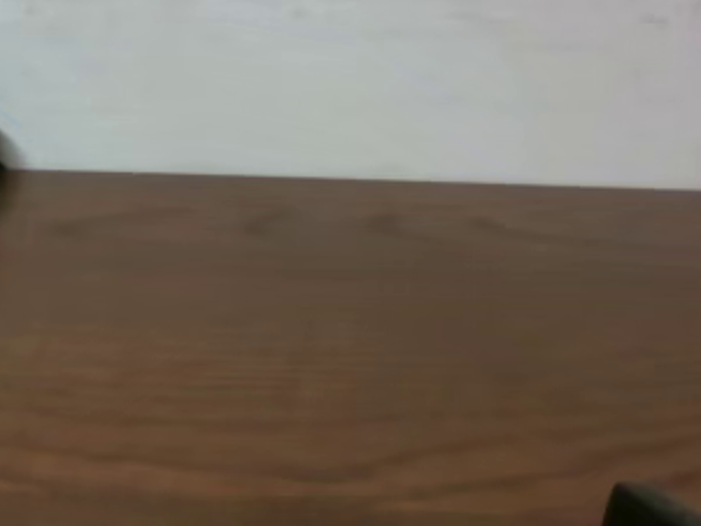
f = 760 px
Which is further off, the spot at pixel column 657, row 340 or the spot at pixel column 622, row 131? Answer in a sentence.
Comparing the spot at pixel column 622, row 131 and the spot at pixel column 657, row 340, the more distant object is the spot at pixel column 622, row 131.
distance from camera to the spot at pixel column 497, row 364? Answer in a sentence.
The camera is separated from the spot at pixel column 497, row 364 by 41.8 centimetres.
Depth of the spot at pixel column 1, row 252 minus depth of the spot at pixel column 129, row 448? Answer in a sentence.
With the spot at pixel column 129, row 448 set to zero depth, the spot at pixel column 1, row 252 sits at 13.6 centimetres.
